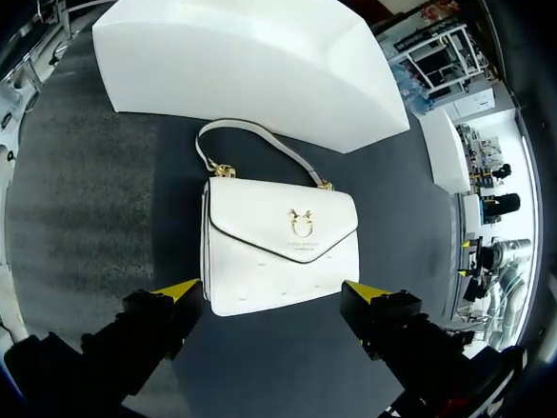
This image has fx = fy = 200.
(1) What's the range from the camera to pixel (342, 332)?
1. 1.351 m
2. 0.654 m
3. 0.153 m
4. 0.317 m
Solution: 4
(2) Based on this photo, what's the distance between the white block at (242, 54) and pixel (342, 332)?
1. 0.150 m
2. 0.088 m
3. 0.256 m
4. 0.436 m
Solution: 4
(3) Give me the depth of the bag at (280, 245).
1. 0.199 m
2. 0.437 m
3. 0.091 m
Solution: 1
